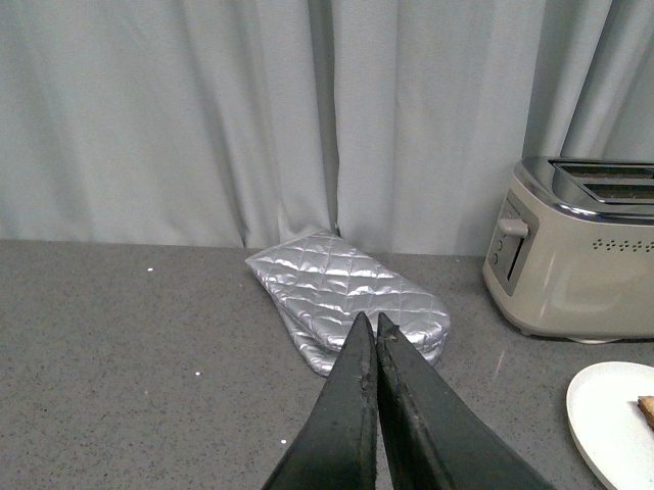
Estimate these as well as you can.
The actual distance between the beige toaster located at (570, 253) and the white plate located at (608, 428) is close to 17.9 cm.
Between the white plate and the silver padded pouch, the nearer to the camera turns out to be the white plate.
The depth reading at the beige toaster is 43.7 cm.
